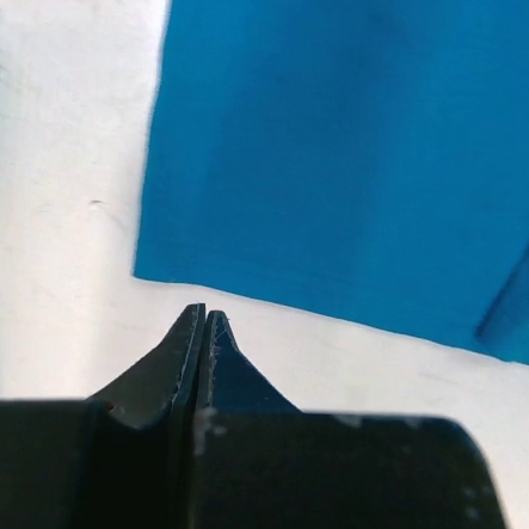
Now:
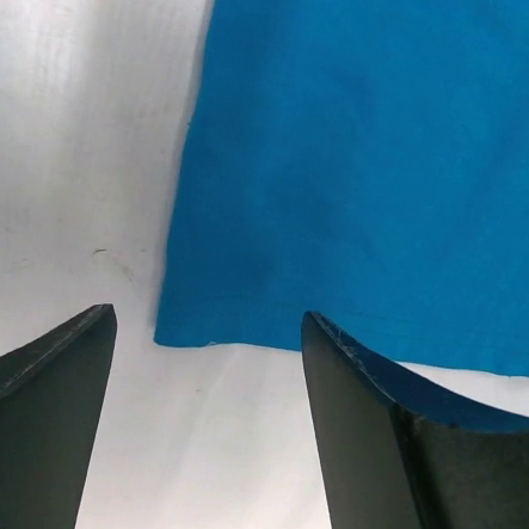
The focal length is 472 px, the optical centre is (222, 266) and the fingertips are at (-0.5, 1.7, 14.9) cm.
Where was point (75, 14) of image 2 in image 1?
[80, 34]
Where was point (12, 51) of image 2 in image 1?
[40, 59]
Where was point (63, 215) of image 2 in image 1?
[72, 174]
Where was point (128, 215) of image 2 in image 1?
[116, 176]
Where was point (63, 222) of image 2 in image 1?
[72, 179]
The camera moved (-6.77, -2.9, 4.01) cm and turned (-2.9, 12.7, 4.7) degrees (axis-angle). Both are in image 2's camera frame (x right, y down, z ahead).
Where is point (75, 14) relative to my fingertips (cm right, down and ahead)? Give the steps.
Same point in image 1: (80, 34)
Lens distortion: small
With the camera's turn undone = (80, 34) rotated by (2.9, -12.7, -4.7) degrees = (-74, -5)
Shift in x = -74 - 75 = -149 px
Pixels from centre = -74 - 222 = -296 px
Depth = (focal length * move right - pixels from centre * move ahead) / shift = (472 * (-6.77) - (-296) * 4.01) / (-149) = (-3195.44 - (-1186.96)) / (-149) = -2008.48 / (-149) = 13.5 cm
Right of the camera = (x - centre x) * depth / focal length = (75 - 222) * 13.5 / 472 = -4.2 cm
Down from the camera = (y - centre y) * depth / focal length = (14 - 266) * 13.5 / 472 = -7.2 cm
From the fingertips = (right, down, depth) - fingertips = (-4.2, -7.2, 13.5) - (-0.5, 1.7, 14.9) = (-3.7, -8.9, -1.4) cm
If I closed now, would that point be between the fingertips? no
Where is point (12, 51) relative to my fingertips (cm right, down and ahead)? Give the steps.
Same point in image 1: (40, 59)
Lens distortion: small
With the camera's turn undone = (40, 59) rotated by (2.9, -12.7, -4.7) degrees = (-122, 24)
Shift in x = -122 - 12 = -134 px
Pixels from centre = -122 - 222 = -344 px
Depth = (focal length * move right - pixels from centre * move ahead) / shift = (472 * (-6.77) - (-344) * 4.01) / (-134) = (-3195.44 - (-1379.44)) / (-134) = -1816 / (-134) = 13.6 cm
Right of the camera = (x - centre x) * depth / focal length = (12 - 222) * 13.6 / 472 = -6.1 cm
Down from the camera = (y - centre y) * depth / focal length = (51 - 266) * 13.6 / 472 = -6.2 cm
From the fingertips = (right, down, depth) - fingertips = (-6.1, -6.2, 13.6) - (-0.5, 1.7, 14.9) = (-5.6, -7.9, -1.3) cm
If I closed now, would that point be between the fingertips? no
